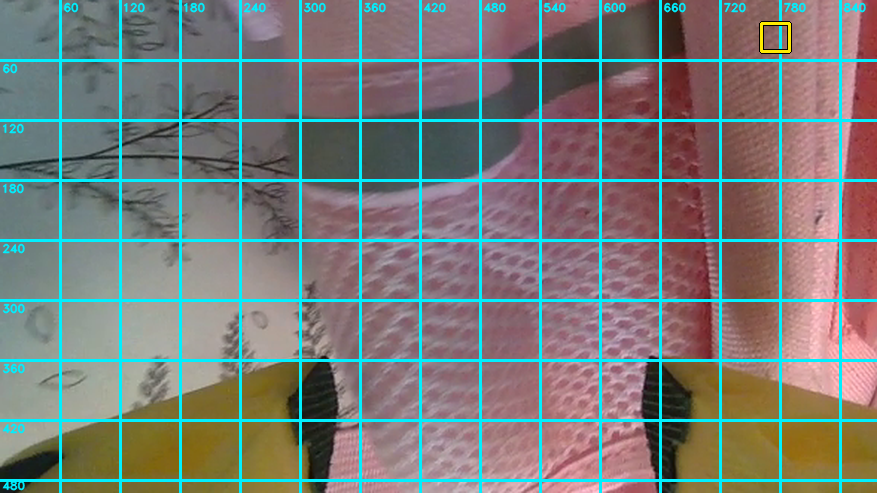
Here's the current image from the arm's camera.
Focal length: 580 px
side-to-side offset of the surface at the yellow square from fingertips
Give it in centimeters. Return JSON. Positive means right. {"right_cm": 4}
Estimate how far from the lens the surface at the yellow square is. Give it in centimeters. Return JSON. {"answer_cm": 9}
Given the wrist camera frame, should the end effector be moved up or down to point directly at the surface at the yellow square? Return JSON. {"answer": "up"}
